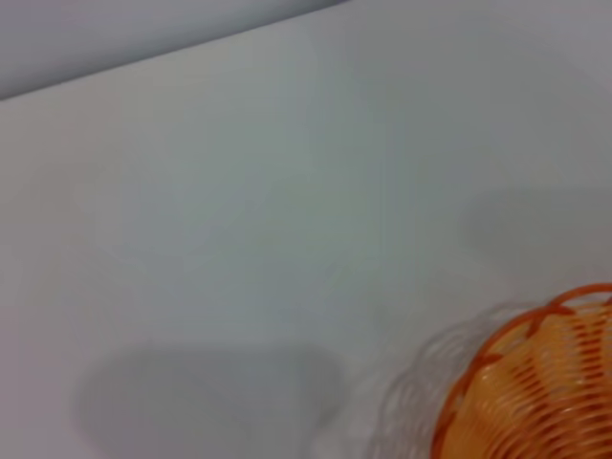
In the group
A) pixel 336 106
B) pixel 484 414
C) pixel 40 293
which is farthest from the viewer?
pixel 336 106

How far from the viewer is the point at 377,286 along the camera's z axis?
0.837 feet

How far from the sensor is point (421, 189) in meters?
0.280

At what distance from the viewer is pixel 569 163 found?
286 millimetres

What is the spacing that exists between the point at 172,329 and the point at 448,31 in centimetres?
22.4

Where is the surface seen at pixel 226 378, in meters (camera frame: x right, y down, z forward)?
(-0.029, 0.059, 0.234)

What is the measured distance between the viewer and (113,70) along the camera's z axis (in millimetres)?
313

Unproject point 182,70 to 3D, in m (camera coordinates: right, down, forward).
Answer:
(-0.063, -0.087, 0.314)

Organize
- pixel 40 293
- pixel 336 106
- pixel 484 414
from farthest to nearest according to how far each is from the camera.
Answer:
1. pixel 336 106
2. pixel 40 293
3. pixel 484 414

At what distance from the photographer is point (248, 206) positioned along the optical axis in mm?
273

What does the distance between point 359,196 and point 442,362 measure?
86mm

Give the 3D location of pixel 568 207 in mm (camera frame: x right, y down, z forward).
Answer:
(126, -12, 275)

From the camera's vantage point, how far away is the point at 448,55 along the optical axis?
1.056 feet

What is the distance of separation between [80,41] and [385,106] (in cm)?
16.6

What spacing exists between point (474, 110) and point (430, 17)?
0.230ft

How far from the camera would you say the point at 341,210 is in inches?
10.77

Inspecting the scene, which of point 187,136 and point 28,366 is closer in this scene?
point 28,366

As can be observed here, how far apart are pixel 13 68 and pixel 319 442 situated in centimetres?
24.7

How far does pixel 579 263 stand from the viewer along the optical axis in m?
0.262

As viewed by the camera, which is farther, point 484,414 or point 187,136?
point 187,136

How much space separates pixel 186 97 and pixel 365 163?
0.100 m

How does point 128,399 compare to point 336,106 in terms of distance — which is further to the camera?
point 336,106

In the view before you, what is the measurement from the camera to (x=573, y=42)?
323 millimetres
